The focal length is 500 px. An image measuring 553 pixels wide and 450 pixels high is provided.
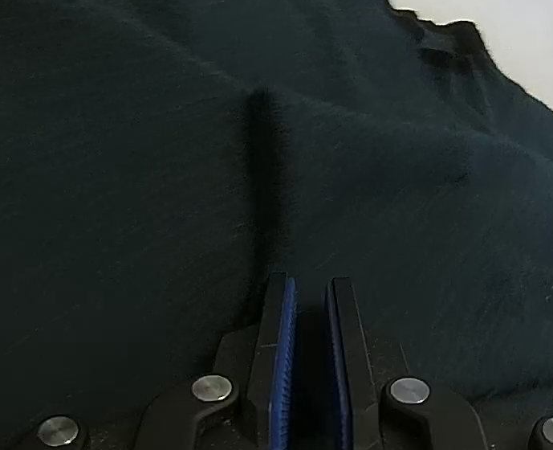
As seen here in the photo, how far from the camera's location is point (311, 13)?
210mm

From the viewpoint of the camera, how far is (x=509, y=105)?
29.1cm

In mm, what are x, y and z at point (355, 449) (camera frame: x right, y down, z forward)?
(12, 36, 74)

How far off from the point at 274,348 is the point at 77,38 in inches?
3.78

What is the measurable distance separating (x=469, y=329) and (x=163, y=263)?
0.11 m

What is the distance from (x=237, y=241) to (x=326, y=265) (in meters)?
0.03

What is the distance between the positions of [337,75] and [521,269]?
113 mm

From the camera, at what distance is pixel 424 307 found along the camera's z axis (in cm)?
15.8

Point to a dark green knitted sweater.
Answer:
(38,195)

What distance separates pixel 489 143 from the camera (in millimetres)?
227

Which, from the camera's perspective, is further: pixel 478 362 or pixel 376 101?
pixel 376 101

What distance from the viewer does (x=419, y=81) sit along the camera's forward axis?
0.793ft

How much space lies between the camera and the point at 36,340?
9.5cm

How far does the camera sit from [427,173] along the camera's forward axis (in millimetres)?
190

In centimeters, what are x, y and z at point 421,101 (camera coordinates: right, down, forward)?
(7.0, -5.9, 23.1)

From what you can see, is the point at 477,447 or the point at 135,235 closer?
the point at 477,447

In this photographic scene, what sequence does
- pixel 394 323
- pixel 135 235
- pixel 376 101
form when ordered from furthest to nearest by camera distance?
pixel 376 101
pixel 394 323
pixel 135 235

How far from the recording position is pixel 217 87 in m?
0.15
